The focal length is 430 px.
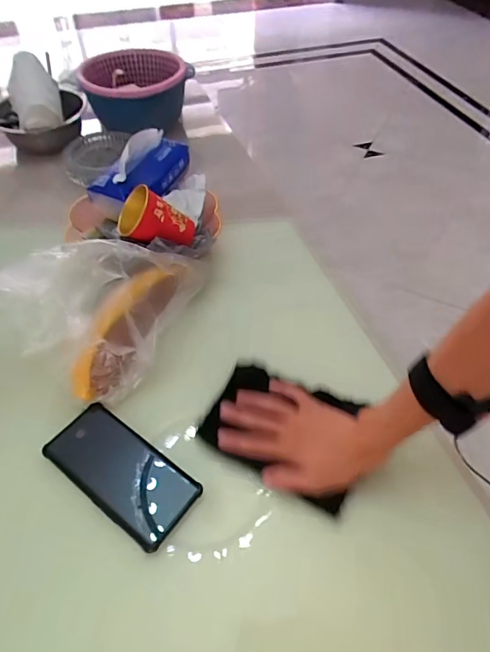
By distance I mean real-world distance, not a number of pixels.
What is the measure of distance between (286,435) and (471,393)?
0.614 ft

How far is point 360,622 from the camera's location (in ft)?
1.799

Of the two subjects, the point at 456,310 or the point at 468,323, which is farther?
the point at 456,310

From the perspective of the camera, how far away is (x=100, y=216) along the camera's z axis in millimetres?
687

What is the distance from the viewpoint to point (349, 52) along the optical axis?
7.583ft

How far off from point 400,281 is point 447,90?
1397 millimetres

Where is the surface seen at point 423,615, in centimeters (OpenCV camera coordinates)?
(22.6, 36.7, 54.2)

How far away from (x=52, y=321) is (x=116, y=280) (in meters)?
0.081

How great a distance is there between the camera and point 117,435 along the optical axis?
47.1 centimetres

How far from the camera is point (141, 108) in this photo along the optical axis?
0.895 metres

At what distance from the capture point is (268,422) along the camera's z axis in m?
0.475

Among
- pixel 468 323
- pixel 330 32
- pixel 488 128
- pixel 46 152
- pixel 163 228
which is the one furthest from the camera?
pixel 330 32

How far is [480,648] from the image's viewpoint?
512 millimetres

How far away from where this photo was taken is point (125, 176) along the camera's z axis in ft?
2.129

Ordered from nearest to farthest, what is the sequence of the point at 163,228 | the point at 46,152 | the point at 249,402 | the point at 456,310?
the point at 249,402 < the point at 163,228 < the point at 46,152 < the point at 456,310

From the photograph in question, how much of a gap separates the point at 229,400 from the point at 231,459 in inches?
2.74

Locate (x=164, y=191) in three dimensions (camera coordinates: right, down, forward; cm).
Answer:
(-12.9, -21.5, 69.8)

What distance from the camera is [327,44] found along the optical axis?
7.688 feet

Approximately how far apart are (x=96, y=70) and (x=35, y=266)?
2.084 ft

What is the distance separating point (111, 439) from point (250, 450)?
151mm

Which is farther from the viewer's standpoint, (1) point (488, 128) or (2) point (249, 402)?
(1) point (488, 128)

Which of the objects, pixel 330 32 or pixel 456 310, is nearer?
pixel 456 310

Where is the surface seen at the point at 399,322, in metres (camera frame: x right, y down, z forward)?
(0.408, -0.010, 1.138)
